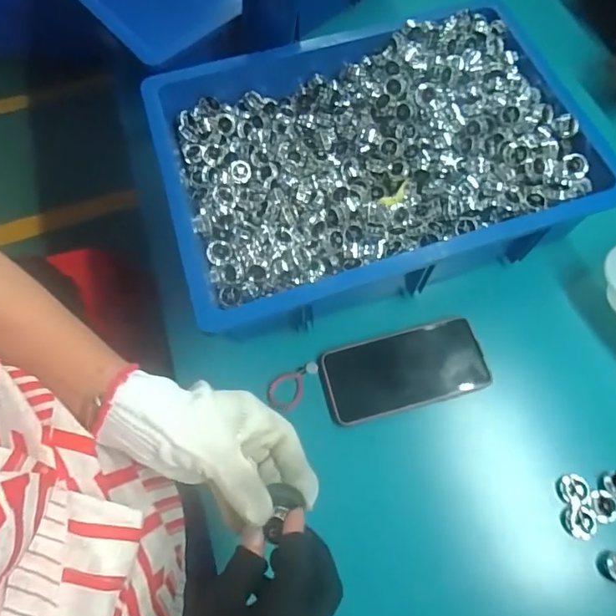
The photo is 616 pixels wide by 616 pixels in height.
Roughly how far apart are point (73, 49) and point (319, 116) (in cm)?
141.9

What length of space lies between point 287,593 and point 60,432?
171mm

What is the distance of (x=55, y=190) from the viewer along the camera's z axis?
200.5cm

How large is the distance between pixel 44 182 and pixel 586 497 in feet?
7.049

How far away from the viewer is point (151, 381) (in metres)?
0.348

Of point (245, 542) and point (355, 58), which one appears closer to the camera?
point (245, 542)

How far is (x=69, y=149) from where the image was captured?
1.872 meters

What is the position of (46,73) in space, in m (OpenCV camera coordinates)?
(-0.944, -0.850, 1.711)

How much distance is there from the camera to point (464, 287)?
0.614 metres

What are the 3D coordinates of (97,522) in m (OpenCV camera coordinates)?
(-0.121, 0.122, 0.295)

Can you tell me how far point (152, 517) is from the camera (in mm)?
366

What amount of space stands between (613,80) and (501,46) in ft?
0.742

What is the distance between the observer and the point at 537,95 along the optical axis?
55.4 centimetres

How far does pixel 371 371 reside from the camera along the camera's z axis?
52.5cm

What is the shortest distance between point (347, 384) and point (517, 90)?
0.395 metres

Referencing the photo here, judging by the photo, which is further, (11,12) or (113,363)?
(11,12)

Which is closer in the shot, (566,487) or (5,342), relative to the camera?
(5,342)

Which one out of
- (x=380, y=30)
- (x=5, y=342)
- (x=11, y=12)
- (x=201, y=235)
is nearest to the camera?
(x=5, y=342)

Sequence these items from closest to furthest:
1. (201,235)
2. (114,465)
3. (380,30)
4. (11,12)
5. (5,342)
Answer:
(5,342)
(114,465)
(201,235)
(380,30)
(11,12)

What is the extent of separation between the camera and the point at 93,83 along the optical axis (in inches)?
64.36

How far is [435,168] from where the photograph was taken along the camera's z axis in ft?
1.798

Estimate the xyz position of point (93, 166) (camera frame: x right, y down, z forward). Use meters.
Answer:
(-0.847, -0.561, 1.900)

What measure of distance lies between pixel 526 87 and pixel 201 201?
0.404 metres
